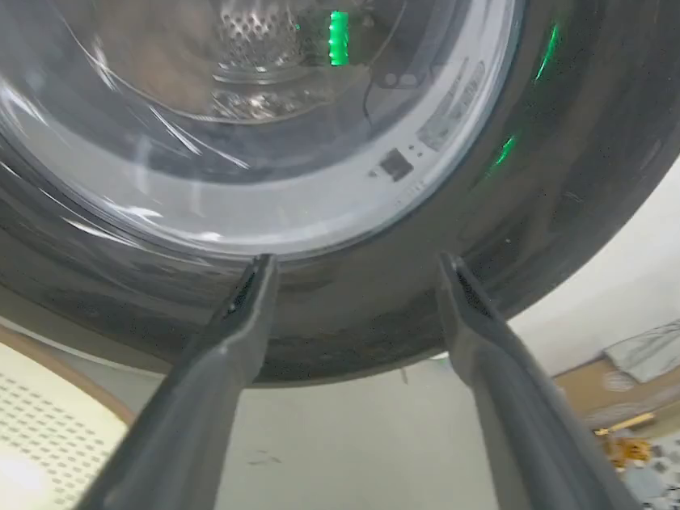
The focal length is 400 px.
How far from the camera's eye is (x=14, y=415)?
1.296 feet

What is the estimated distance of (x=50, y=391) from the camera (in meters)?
0.380

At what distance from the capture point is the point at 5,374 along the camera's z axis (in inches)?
14.51

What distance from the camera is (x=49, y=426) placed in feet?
1.317
